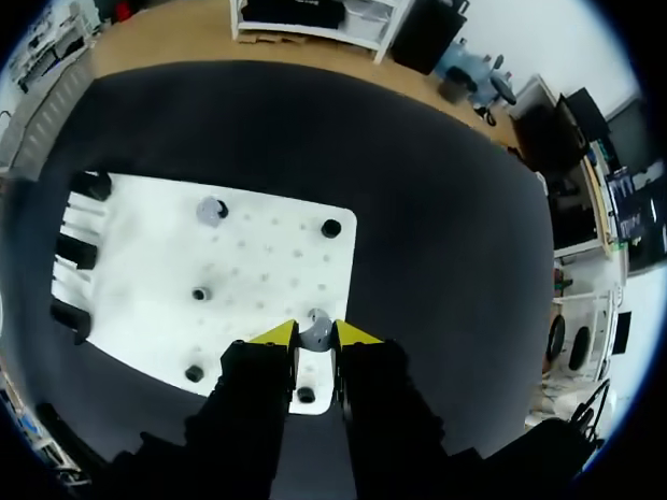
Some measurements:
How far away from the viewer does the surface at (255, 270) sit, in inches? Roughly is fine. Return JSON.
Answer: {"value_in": 6}
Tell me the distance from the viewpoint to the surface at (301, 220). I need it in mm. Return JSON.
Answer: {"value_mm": 162}
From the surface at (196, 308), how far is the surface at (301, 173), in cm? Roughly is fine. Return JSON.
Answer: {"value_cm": 13}
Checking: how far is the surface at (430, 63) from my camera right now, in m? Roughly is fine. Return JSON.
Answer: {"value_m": 1.28}
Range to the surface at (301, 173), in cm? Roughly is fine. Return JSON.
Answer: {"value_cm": 17}
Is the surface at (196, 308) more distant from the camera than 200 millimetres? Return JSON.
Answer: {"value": false}
